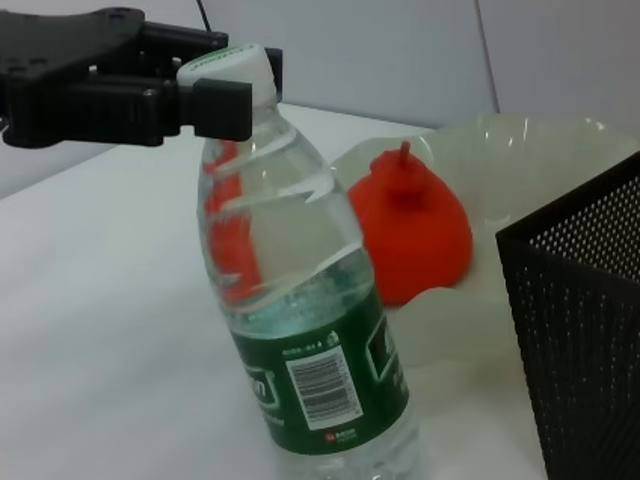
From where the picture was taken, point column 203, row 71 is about 30 cm away.
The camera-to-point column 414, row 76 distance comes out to 72 cm.
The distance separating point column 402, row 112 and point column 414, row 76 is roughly 4 cm.
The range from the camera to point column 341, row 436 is 35 cm.
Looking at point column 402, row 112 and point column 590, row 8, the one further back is point column 402, row 112.
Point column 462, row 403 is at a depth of 41 cm.
